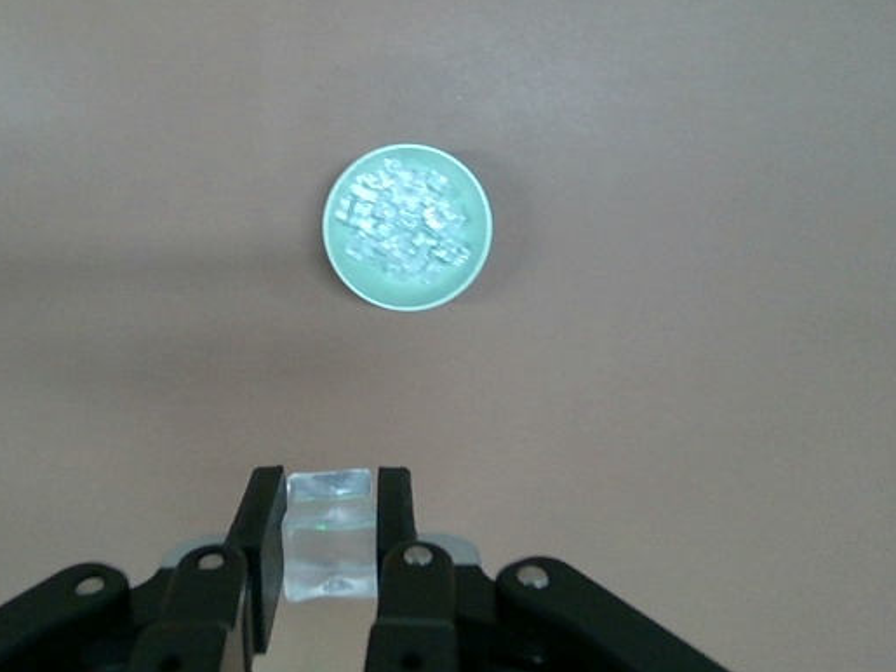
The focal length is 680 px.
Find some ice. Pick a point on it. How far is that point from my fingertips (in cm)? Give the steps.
Where the fingertips would meet: at (330, 504), depth ≈ 16.4 cm
Ice: at (329, 516), depth ≈ 14.0 cm
Forward = object depth - fingertip depth = 14.0 - 16.4 = -2.4 cm
Right of the fingertips ≈ 0.1 cm
Down from the fingertips ≈ -0.6 cm
Total distance = sqrt(forward^2 + right^2 + down^2) = sqrt((-2.4)^2 + 0.1^2 + (-0.6)^2) = 2.5 cm
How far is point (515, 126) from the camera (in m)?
0.576
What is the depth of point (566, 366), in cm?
60.8
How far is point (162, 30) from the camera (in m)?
0.578
